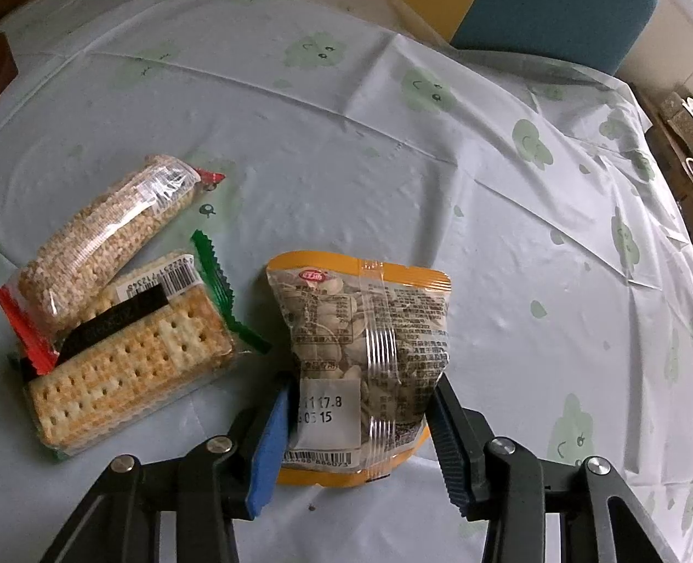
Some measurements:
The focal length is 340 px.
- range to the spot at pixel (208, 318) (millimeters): 114
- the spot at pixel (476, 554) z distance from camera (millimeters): 110
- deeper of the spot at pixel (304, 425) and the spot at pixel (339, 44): spot at pixel (339, 44)
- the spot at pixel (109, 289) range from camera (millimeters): 106
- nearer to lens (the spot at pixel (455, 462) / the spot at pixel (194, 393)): spot at pixel (455, 462)
